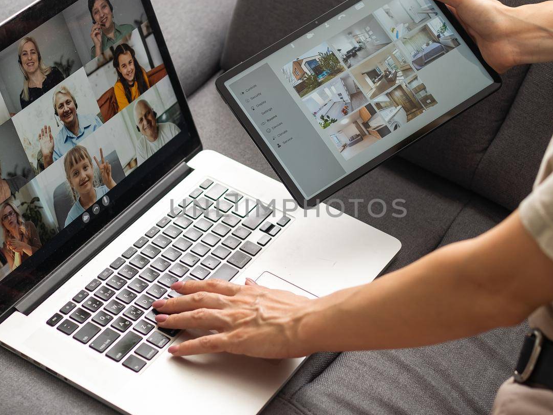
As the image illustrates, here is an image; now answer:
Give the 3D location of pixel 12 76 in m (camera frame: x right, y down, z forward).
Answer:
(-0.32, -0.16, 0.83)

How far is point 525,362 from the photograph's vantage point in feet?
2.25

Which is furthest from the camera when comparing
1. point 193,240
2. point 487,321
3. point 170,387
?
point 193,240

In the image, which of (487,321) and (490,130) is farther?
(490,130)

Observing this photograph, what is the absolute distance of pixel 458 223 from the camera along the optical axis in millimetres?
1136

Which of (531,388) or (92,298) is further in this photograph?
(92,298)

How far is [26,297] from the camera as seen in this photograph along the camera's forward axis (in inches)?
35.9

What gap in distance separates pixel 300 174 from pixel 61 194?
0.33 m

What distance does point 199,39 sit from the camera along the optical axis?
4.45 ft

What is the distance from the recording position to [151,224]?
1024 millimetres

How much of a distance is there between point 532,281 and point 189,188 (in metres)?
0.62

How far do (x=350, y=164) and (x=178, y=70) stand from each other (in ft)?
1.48

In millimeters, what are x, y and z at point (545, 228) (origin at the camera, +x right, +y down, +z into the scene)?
(214, 17, 547)

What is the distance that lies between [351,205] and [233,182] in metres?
0.20

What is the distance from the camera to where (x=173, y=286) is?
3.03 feet

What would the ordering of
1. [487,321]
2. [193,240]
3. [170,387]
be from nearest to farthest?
[487,321] < [170,387] < [193,240]

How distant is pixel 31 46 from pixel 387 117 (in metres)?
0.50

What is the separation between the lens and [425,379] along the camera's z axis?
36.2 inches

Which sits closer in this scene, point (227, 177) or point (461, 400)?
point (461, 400)

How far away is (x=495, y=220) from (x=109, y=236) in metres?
0.62

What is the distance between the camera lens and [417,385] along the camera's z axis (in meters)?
0.91

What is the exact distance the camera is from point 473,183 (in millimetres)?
1171

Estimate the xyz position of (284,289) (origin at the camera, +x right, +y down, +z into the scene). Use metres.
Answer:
(0.01, 0.11, 0.96)
